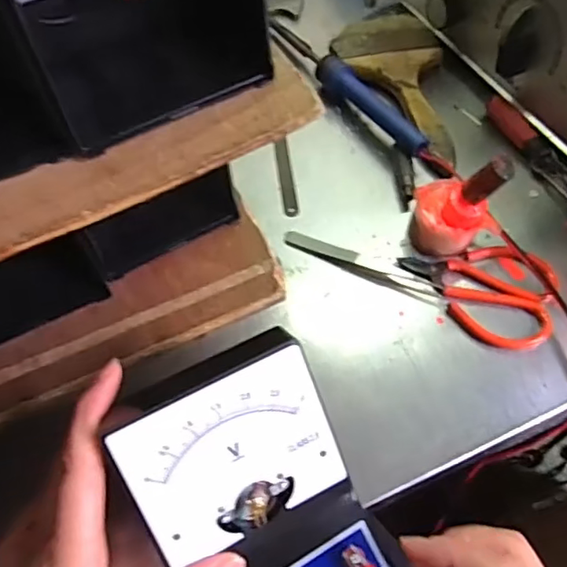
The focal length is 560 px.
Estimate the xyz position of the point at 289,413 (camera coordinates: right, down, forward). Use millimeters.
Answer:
(4, 62, 271)

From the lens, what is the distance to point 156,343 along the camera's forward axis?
0.363 meters

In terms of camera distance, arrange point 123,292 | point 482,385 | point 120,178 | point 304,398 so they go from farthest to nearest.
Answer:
point 123,292 → point 482,385 → point 304,398 → point 120,178

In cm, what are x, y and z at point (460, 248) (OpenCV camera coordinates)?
(12.5, -2.5, 38.7)

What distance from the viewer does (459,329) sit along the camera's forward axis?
0.366 meters

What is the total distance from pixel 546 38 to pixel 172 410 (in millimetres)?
380

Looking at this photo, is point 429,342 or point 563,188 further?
point 563,188

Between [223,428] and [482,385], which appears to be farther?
[482,385]

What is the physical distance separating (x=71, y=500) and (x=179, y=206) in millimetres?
251

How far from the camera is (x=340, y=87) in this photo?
0.466 meters

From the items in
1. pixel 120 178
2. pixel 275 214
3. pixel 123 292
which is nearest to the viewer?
pixel 120 178

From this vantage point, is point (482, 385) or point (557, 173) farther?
point (557, 173)

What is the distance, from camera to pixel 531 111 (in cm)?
45.5

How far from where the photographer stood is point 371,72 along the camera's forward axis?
486mm

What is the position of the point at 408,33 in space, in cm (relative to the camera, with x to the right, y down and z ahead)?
(11.4, -22.7, 49.7)

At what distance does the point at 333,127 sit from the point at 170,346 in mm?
231

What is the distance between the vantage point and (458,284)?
15.07 inches

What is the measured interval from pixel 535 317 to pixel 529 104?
0.195 metres

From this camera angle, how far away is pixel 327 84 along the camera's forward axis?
0.476m

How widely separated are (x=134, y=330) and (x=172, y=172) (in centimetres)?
14.7

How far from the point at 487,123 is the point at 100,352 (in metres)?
0.360

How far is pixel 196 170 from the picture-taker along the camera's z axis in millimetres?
253

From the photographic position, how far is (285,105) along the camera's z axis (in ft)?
0.869
